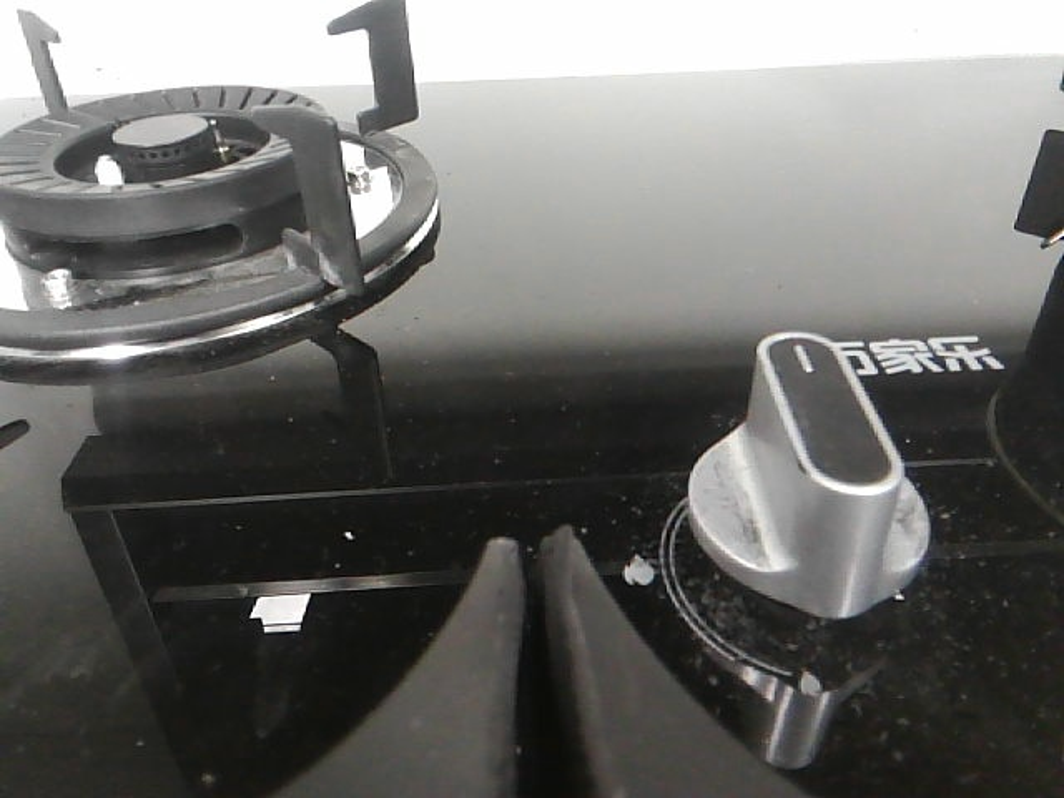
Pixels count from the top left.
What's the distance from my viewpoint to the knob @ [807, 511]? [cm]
About 13.3 cm from the camera.
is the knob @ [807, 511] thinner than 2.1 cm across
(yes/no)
No.
